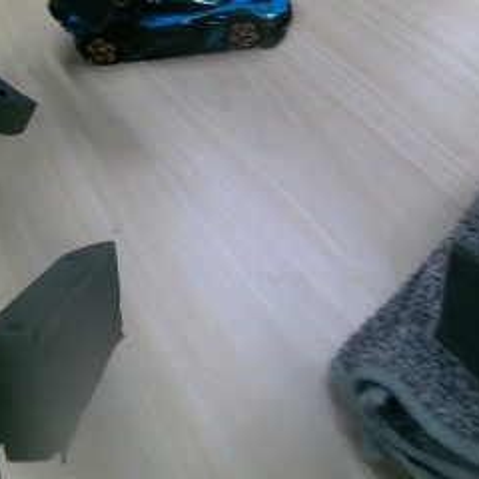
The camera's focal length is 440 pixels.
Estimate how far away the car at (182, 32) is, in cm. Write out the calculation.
Actual span: about 13.2 cm
Endpoints: (70, 32), (284, 32)
Apparent span = 284 - 70 = 214 px
Distance from the camera = focal length * actual span / apparent span = 440 * 13.2 / 214 = 27.1 cm
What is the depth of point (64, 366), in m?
0.072
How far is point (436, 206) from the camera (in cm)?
20.5
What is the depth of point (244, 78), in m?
0.264
